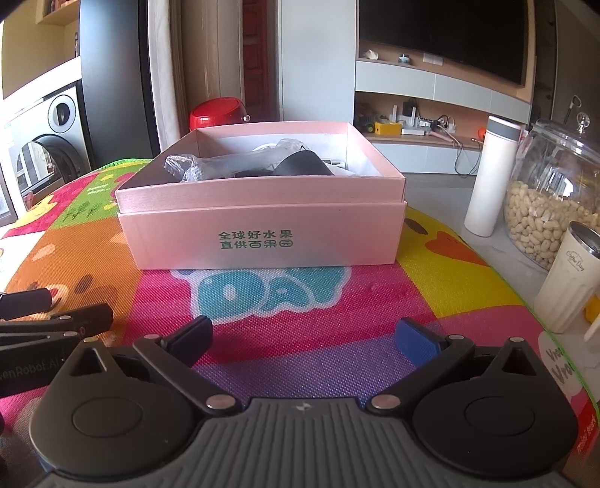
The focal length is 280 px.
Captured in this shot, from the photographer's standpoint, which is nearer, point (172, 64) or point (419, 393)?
point (419, 393)

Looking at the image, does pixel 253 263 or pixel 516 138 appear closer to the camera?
pixel 253 263

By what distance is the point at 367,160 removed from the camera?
0.804 ft

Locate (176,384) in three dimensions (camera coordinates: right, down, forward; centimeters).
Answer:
(-3.2, 3.3, 6.0)

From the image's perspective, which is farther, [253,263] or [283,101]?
[283,101]

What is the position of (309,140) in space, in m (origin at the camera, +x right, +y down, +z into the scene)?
(0.007, -0.139, 0.327)

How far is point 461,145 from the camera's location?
1.80m

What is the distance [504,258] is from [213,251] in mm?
486

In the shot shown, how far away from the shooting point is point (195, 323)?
10.8 cm

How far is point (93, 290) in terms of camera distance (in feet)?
0.57

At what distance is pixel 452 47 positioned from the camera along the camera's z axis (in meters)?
1.41

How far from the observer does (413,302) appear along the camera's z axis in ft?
0.57

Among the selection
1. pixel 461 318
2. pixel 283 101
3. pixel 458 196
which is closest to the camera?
pixel 461 318

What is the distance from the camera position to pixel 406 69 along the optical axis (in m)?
1.42

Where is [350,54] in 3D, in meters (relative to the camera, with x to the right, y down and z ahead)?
(0.273, -1.161, 1.321)

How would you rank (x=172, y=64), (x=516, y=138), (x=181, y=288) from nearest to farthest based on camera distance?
(x=181, y=288) < (x=516, y=138) < (x=172, y=64)

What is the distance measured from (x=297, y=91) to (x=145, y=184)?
4.999 feet

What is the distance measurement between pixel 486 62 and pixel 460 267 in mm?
2371

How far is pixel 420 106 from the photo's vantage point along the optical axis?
6.047 ft

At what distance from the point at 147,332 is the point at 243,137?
26.0 cm

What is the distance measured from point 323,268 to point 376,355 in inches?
3.05

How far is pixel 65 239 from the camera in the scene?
235 mm

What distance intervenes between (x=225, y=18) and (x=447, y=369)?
1579 millimetres
